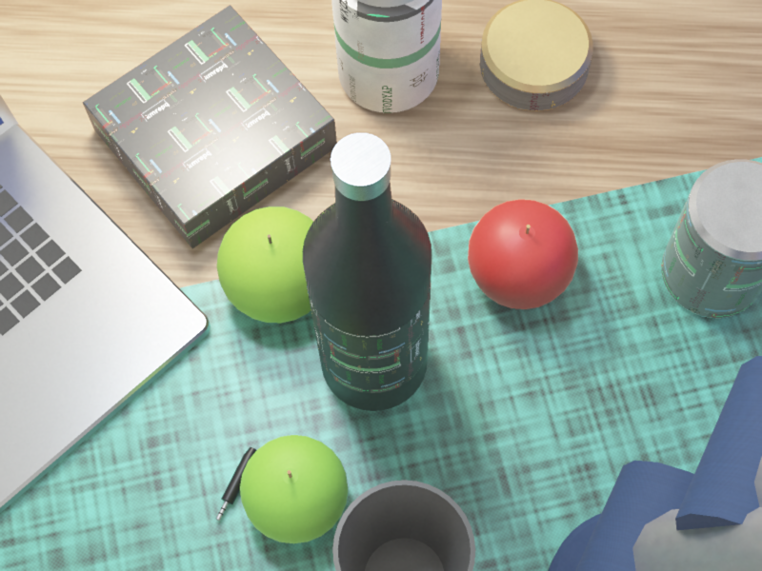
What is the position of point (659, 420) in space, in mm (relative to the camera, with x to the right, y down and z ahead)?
(194, 94, 921)

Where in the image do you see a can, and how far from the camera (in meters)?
(718,242), 0.853 meters

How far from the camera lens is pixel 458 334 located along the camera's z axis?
0.949 metres

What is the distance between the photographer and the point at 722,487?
654mm

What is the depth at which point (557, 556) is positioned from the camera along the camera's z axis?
853mm

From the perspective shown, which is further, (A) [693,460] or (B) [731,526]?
(A) [693,460]

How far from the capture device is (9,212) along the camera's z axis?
0.980 m

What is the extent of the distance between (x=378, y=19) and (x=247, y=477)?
32.1 cm

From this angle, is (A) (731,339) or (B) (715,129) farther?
(B) (715,129)

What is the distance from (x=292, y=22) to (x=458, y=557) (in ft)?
1.507

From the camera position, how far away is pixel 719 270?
87.5 centimetres

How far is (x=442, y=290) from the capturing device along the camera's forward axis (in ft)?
3.157

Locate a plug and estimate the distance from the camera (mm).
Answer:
[235,482], 900 mm

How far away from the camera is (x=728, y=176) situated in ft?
2.859

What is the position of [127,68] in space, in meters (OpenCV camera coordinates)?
(-0.200, -0.171, 1.041)

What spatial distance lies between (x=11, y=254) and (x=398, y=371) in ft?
1.017

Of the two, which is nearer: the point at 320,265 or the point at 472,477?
the point at 320,265

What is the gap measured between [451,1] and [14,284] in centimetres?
40.8

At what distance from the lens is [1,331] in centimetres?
94.2
